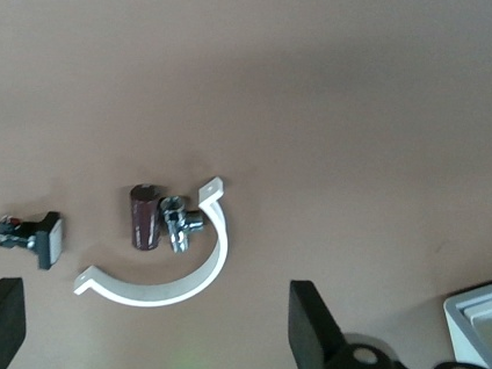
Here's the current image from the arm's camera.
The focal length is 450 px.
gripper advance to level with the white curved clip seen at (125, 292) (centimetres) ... 31.6
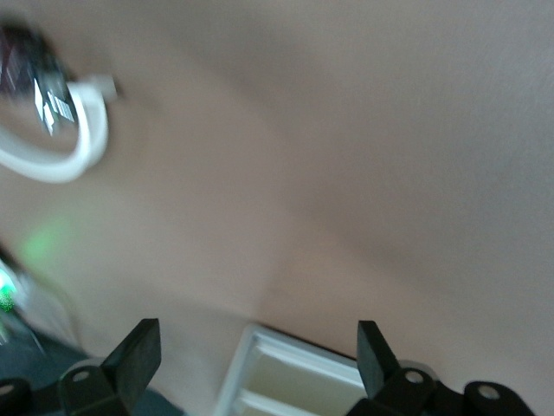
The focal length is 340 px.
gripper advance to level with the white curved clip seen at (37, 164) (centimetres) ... 18.3
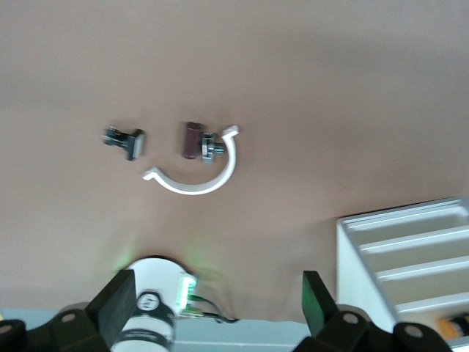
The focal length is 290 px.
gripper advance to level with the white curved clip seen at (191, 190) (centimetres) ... 40.2
